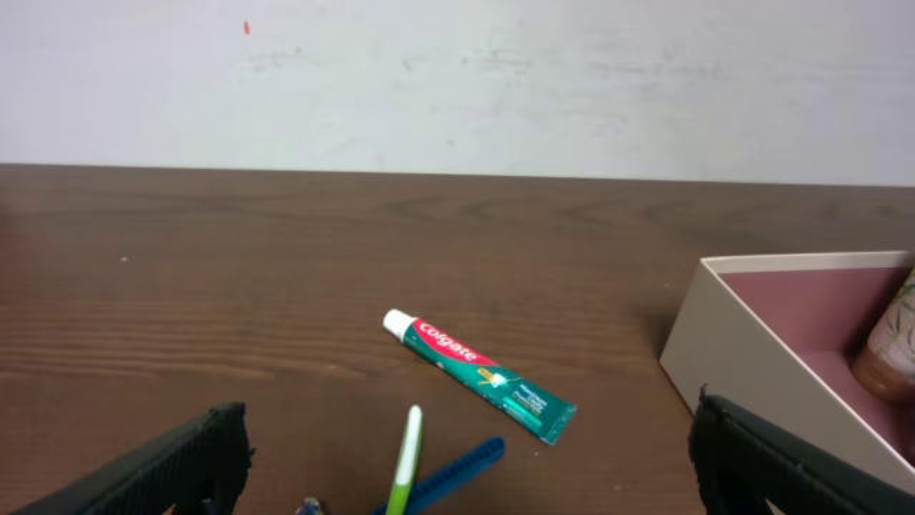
In the left-right direction, the toothpaste tube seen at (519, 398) is displaced from the claw by 3.7 cm to the right.
The approach-axis offset between the TCP and the toothpaste tube is 15.1 cm.
